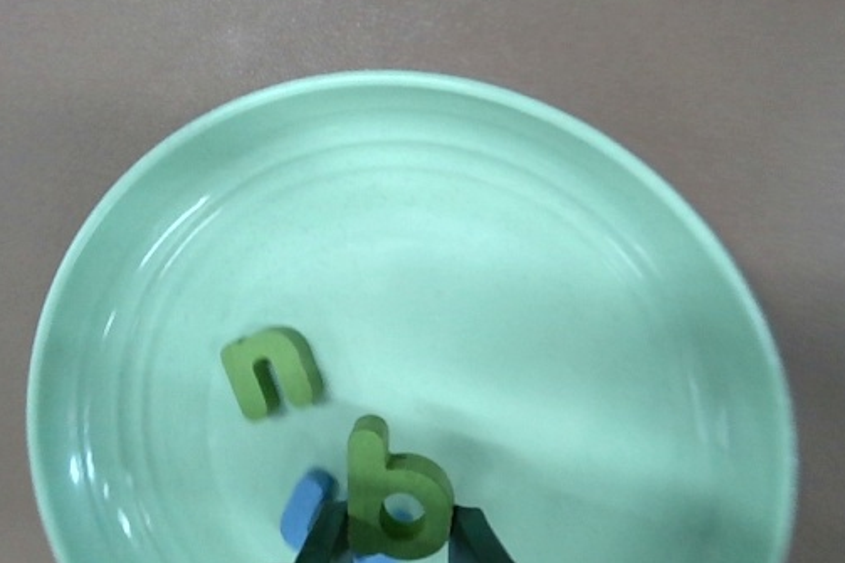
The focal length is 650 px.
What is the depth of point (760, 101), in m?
0.164
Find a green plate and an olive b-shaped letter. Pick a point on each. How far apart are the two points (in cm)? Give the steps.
Green plate: at (608, 244), depth ~ 16.6 cm
Olive b-shaped letter: at (395, 488), depth ~ 14.4 cm
Offset across the image ~ 7.7 cm
Depth offset = 16.6 - 14.4 = 2.2 cm
Total distance = sqrt(offset across the image**2 + depth offset**2) = sqrt(7.7**2 + 2.2**2) = 8.0 cm
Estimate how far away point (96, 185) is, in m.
0.192
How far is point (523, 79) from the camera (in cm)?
17.1
